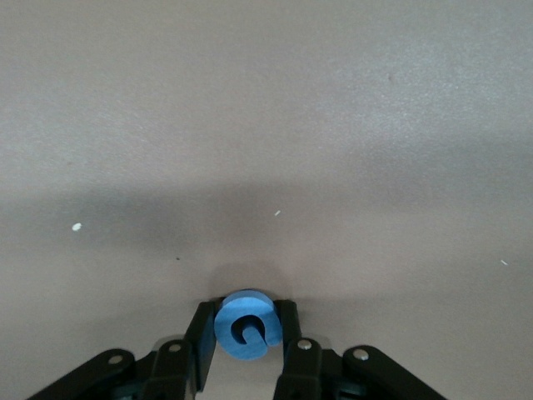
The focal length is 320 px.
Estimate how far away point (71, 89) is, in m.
0.152
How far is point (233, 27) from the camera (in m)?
0.144
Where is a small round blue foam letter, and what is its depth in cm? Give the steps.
Position in the image: (243, 324)
Edges: (235, 292), (257, 357)
Span in the image = sqrt((257 - 235)**2 + (357 - 292)**2) = 69 px
Physical span ~ 3.2 cm
Distance from the camera = focal length * physical span / span in the image = 320 * 3.2 / 69 = 14.8 cm
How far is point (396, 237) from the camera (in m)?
0.151
